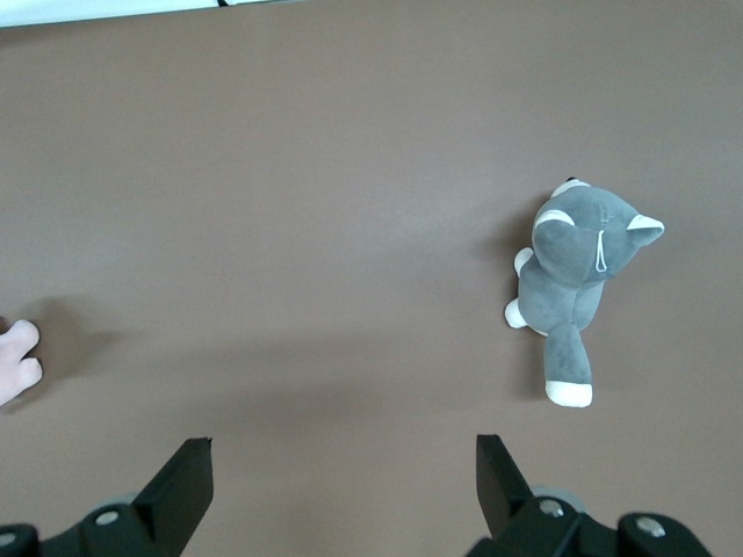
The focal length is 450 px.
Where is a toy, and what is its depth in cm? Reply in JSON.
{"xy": [19, 374], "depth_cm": 61.4}
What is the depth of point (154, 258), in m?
0.638
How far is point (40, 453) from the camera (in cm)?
65.4
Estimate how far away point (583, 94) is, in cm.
61.6
